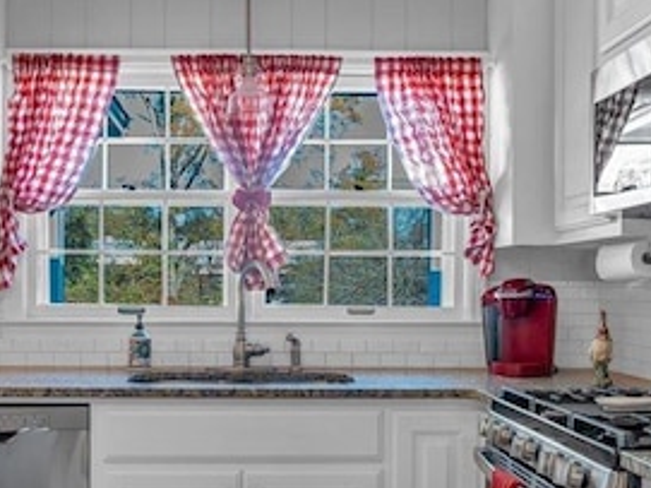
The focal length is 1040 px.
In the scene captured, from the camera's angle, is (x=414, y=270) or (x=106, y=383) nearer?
(x=106, y=383)

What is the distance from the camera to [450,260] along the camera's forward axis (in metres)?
3.89

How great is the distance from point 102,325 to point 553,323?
1.57 meters

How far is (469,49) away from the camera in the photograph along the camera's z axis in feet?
12.6

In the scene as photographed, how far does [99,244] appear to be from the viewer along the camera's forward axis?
382cm

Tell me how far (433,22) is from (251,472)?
1789 mm

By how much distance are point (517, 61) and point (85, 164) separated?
1533mm

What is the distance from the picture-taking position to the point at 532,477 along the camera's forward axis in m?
2.32

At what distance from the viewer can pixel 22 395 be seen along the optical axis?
2945mm

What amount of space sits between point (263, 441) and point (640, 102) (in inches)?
54.0

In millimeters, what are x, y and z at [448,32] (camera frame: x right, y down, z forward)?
(434, -755, 3857)

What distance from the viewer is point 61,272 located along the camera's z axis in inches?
149

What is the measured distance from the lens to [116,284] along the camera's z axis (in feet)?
12.5

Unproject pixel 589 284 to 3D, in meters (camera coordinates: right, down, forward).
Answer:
(0.94, 0.15, 3.80)

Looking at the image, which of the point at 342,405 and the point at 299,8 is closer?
the point at 342,405

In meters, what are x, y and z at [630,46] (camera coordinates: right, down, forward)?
(0.74, -0.48, 2.64)

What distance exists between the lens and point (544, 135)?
3.50 metres

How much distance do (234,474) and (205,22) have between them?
5.48ft

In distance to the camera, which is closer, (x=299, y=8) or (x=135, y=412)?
(x=135, y=412)

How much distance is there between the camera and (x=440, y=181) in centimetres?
376

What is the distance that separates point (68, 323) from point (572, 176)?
179 cm
